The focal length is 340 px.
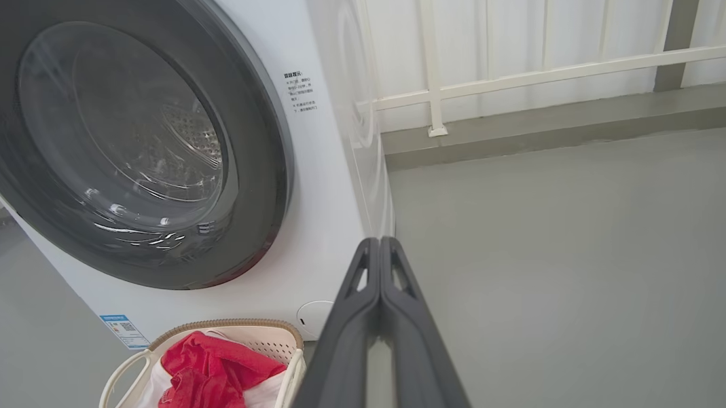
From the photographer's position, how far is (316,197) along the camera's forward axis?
455 mm

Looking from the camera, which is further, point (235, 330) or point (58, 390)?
point (58, 390)

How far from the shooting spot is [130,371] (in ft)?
1.729

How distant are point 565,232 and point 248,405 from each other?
724 mm

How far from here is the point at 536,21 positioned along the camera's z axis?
1.074 metres

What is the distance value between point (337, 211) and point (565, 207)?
26.23 inches

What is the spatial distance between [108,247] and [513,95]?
131.6cm

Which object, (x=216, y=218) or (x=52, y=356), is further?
(x=52, y=356)

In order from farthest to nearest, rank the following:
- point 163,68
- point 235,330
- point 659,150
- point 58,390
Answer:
point 659,150 → point 58,390 → point 235,330 → point 163,68

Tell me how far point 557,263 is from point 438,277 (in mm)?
245

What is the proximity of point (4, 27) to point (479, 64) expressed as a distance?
118.1 cm

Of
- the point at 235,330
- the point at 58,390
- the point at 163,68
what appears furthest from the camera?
the point at 58,390

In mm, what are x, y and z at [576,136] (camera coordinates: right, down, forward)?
(740, -235, 1133)

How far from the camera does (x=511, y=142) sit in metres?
1.175

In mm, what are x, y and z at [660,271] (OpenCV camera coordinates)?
(551, 127, 603)

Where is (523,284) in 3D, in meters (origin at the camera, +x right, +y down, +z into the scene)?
(0.315, 0.159, 0.656)

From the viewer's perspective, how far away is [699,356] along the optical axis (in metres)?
0.462

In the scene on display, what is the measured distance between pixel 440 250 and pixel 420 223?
0.136 m

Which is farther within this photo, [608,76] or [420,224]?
[608,76]

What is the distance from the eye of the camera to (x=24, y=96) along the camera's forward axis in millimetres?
426

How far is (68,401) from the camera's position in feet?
2.176

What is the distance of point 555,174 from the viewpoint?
3.262 ft

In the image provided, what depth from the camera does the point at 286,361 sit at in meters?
0.564
